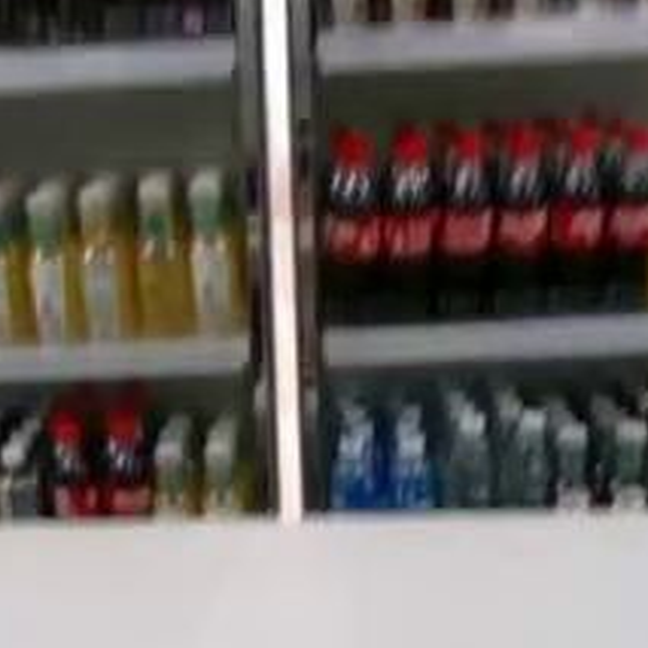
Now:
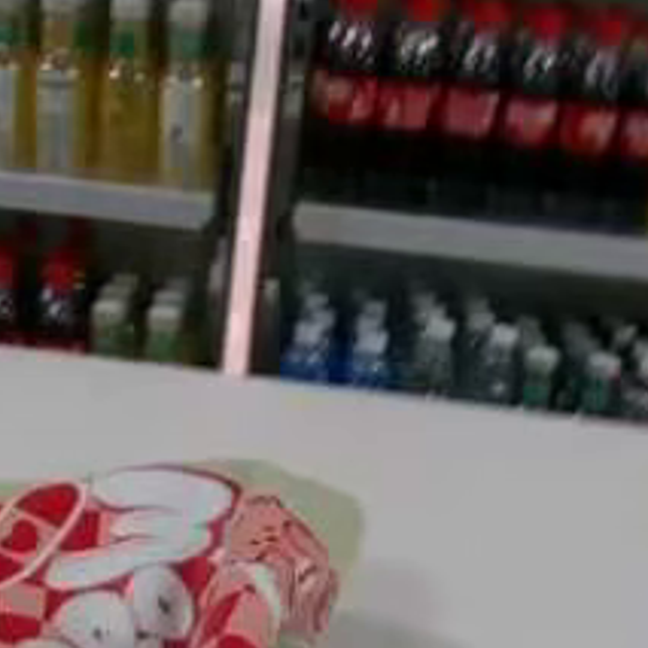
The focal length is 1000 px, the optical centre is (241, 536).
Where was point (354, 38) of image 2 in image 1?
[354, 184]
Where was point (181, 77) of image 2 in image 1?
[206, 243]
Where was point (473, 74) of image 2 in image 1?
[465, 197]
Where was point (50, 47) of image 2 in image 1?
[89, 236]
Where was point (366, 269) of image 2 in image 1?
[398, 379]
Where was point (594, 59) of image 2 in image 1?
[574, 164]
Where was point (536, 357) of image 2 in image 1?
[567, 437]
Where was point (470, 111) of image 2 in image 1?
[467, 229]
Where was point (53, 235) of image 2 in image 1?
[110, 392]
